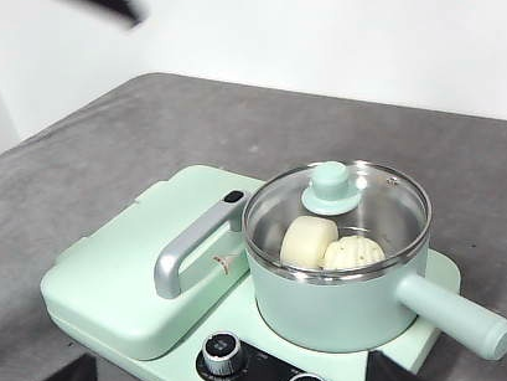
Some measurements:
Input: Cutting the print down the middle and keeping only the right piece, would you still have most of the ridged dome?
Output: Yes.
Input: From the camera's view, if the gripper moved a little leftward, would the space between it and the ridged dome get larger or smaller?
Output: Larger.
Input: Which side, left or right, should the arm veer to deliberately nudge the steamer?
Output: Right.
